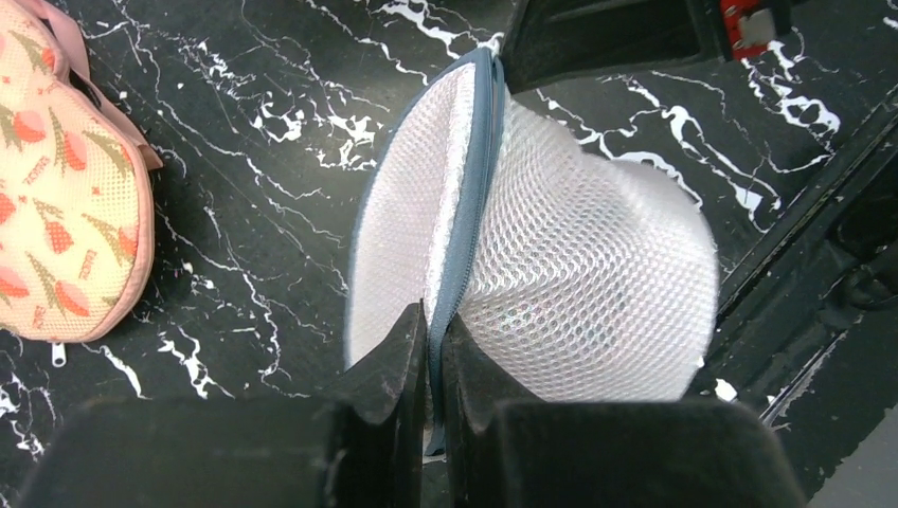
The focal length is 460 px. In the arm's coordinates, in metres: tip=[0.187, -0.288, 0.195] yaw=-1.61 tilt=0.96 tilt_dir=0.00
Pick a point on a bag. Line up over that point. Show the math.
Bag: pixel (76, 198)
Spot straight below the gripper: (453, 305)
Offset right in the image ≈ -0.250 m
Offset up in the image ≈ 0.070 m
Image right, in the arm's axes = (cos(yaw), sin(yaw)) = (cos(-1.61), sin(-1.61)) = (-0.039, -0.999)
Image up, in the arm's axes = (-sin(yaw), cos(yaw)) = (0.999, -0.039)
Move = offset right × image right + offset up × image up = -0.250 × (-0.039, -0.999) + 0.070 × (0.999, -0.039) = (0.080, 0.247) m
Goal = tip + move = (0.187, -0.288) + (0.080, 0.247) = (0.267, -0.041) m
Distance to move = √(0.080² + 0.247²) = 0.260 m
Lined up before moving (within 0.02 m)? 0.260 ≥ 0.02, so no
